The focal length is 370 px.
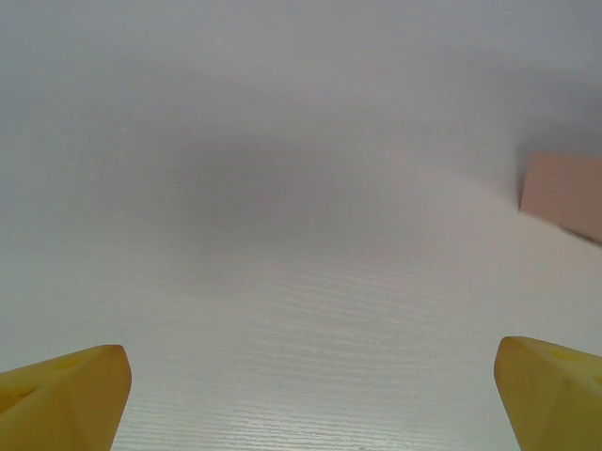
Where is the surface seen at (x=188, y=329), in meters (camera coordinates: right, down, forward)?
(-0.059, 0.056, 0.197)

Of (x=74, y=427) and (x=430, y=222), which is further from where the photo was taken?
(x=430, y=222)

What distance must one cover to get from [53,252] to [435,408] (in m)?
0.23

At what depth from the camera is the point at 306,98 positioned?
228mm

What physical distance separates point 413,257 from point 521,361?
14.6cm

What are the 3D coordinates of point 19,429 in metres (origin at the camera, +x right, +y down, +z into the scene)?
(-0.047, 0.034, 0.061)

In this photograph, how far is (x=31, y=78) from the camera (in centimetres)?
20.1

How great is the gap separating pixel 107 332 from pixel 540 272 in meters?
0.26

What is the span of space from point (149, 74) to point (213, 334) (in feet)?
0.50

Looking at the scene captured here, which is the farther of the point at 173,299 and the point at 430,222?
the point at 430,222

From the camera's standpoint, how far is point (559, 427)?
71mm

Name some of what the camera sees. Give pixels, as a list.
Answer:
- paper box [564,195]

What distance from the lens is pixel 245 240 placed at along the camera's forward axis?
0.21 metres

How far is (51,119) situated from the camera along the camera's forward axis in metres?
0.20

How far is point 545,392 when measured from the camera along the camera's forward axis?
0.245 ft

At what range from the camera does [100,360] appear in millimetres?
83

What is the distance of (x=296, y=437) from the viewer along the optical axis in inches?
7.83
